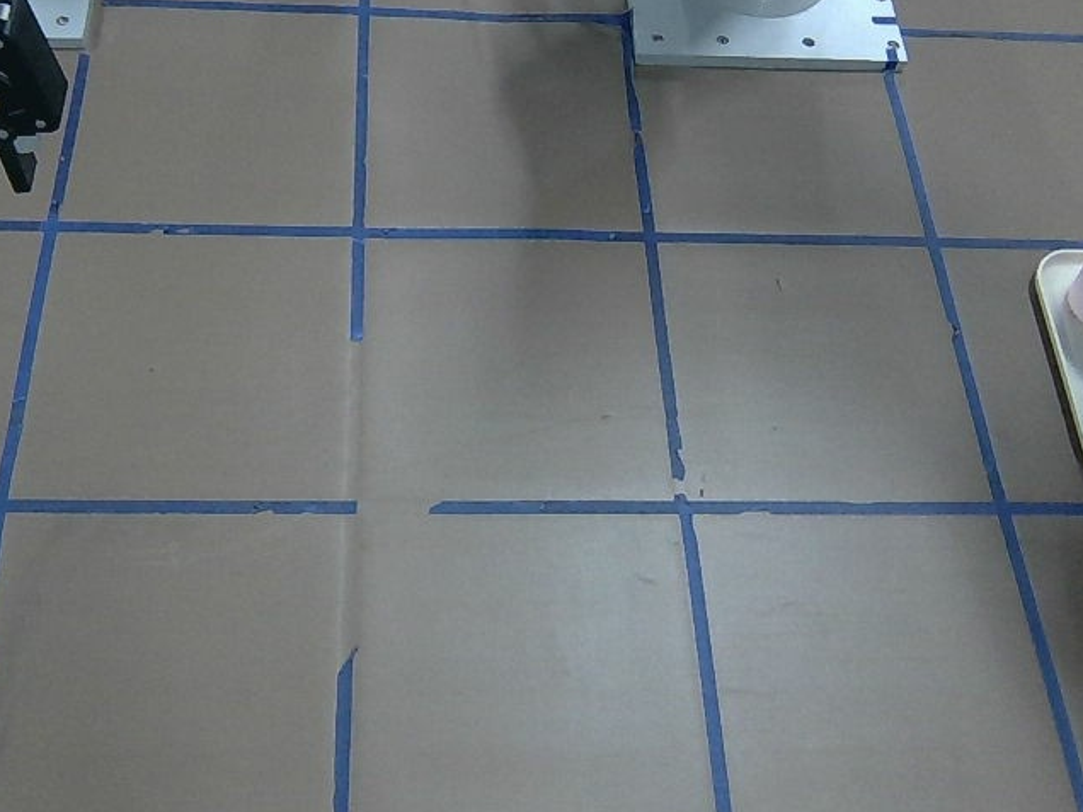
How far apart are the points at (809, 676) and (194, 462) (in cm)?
45.6
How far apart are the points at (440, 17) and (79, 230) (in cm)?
38.3
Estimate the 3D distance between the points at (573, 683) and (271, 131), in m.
0.523
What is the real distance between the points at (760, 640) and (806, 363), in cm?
22.9
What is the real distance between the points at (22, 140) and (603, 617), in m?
0.503
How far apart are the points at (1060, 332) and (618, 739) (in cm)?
49.1
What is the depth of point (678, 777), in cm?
77.0
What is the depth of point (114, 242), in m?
0.955
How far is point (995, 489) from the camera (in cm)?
87.8
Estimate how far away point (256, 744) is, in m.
0.770
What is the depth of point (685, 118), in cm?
104.3
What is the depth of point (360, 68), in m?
1.051
